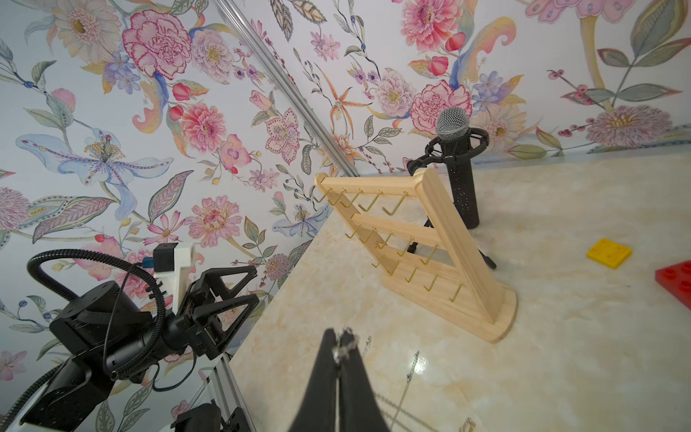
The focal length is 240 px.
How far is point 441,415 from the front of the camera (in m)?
0.337

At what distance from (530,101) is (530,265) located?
0.287 metres

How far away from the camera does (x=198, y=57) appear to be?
69.3cm

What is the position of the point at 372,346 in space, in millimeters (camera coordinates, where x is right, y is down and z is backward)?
(68, 252, -467)

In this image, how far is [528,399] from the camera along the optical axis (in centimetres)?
29.7

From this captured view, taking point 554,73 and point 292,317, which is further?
point 292,317

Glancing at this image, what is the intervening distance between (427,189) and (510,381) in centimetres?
28.1

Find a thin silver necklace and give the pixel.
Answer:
(342, 350)

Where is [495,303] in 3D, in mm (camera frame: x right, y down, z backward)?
(227, 129, -346)

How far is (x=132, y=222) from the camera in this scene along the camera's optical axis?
0.616 m

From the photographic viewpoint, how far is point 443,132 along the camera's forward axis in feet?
1.285

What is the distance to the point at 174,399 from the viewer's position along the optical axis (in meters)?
0.686

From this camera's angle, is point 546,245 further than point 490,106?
No

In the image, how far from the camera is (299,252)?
0.901 meters

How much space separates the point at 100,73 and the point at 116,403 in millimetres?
762

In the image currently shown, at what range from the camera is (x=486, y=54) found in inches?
17.47

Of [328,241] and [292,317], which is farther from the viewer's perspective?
[328,241]

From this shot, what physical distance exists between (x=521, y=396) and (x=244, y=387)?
1.944ft
